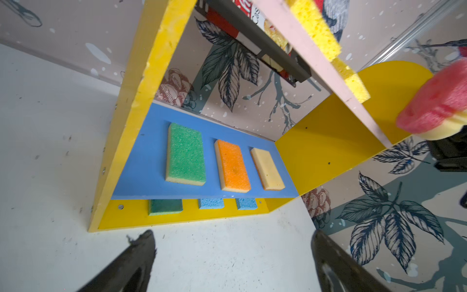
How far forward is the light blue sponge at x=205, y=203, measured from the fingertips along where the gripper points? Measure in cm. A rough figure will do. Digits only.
26
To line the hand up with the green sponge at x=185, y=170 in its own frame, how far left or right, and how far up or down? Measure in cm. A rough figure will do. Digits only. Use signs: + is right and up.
[-8, -8]
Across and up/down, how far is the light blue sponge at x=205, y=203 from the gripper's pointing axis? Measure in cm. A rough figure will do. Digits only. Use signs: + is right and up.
[-7, -24]
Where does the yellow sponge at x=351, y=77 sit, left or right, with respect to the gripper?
right
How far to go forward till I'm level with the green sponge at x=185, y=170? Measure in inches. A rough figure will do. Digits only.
7
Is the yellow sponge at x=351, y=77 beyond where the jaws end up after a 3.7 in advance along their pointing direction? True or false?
true
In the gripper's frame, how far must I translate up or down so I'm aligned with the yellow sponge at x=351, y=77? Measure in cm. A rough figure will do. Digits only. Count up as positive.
6
